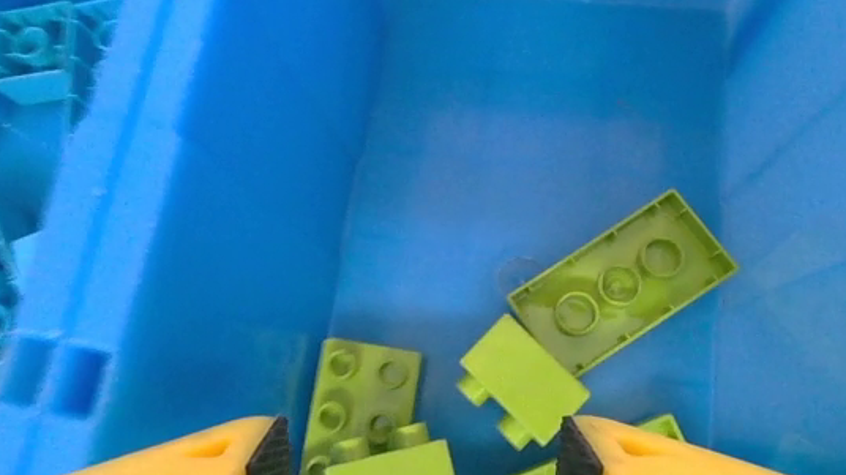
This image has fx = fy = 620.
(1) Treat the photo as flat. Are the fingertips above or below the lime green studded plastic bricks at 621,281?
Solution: The fingertips appear below the lime green studded plastic bricks at 621,281 in the photo.
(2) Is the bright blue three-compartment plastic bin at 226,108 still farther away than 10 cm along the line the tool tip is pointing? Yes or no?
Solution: no
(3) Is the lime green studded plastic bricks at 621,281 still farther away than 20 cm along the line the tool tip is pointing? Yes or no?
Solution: no
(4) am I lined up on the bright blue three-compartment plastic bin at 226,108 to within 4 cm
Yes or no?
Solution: no
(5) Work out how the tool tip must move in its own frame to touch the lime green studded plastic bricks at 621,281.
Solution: The gripper should go 61 mm to the right, 30 mm down and 93 mm forward.
